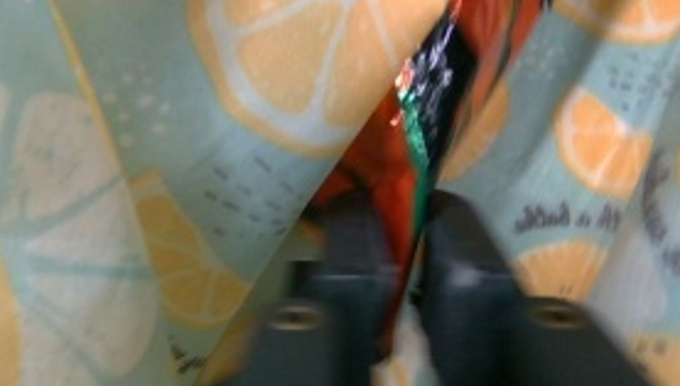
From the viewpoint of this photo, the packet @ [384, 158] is 4 inches away.
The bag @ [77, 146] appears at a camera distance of 3 inches.
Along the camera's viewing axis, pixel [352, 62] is 4 inches out.
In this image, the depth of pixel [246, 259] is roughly 4 inches.
